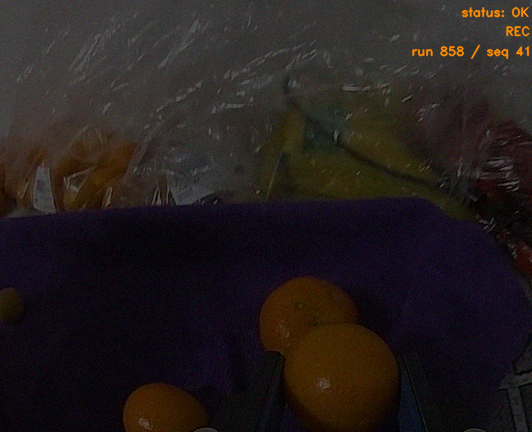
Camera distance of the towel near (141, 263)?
0.230 m

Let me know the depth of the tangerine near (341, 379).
0.094 m

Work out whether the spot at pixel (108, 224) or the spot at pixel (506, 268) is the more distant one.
the spot at pixel (108, 224)

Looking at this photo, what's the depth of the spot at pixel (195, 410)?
0.138 m

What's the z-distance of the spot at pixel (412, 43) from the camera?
0.192 m

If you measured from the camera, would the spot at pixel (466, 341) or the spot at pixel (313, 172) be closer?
the spot at pixel (466, 341)

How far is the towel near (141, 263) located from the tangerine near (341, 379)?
0.166 m

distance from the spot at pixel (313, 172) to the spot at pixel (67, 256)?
0.170 m

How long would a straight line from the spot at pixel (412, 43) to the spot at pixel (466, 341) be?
0.156 m

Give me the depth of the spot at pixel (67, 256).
0.244 m

